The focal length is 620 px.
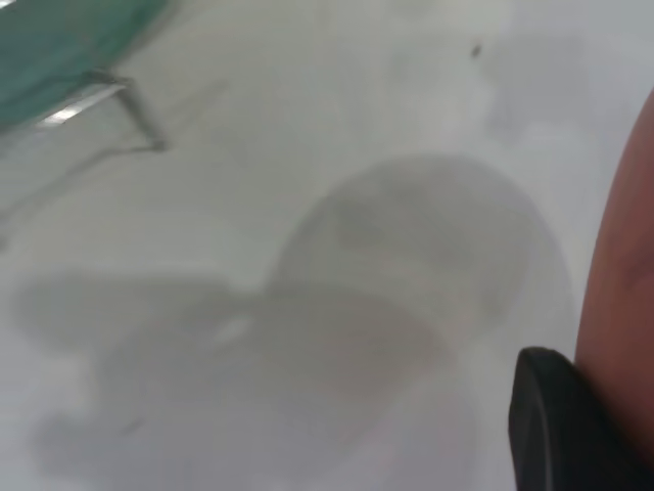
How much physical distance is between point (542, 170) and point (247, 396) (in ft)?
0.663

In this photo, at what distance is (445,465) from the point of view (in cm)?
32.4

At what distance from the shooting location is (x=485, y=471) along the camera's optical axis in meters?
0.331

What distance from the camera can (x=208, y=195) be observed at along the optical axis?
0.299 metres

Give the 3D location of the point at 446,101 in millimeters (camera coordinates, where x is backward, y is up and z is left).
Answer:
(-339, 82, -60)

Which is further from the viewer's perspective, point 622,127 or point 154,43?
point 622,127

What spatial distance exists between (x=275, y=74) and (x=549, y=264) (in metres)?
0.180

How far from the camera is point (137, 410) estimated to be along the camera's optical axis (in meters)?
0.284

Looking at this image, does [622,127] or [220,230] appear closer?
[220,230]

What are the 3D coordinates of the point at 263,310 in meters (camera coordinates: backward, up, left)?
(-0.303, -0.028, 0.034)

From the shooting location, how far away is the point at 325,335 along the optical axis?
0.311 metres

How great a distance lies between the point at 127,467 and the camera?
0.281 metres

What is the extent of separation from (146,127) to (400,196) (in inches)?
5.11

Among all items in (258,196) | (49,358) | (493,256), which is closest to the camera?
(49,358)

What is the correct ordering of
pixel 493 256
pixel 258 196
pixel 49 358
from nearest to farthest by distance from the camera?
pixel 49 358, pixel 258 196, pixel 493 256

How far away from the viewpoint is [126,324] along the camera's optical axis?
0.285 metres

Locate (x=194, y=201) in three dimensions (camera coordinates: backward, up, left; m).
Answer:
(-0.297, 0.025, 0.066)

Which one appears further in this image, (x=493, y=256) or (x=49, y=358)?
(x=493, y=256)

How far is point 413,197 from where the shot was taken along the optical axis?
33.0 cm

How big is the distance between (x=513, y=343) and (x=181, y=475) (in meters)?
0.182

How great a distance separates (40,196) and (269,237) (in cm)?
10.3

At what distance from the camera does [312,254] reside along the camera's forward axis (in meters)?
0.312

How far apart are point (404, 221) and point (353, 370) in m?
0.082
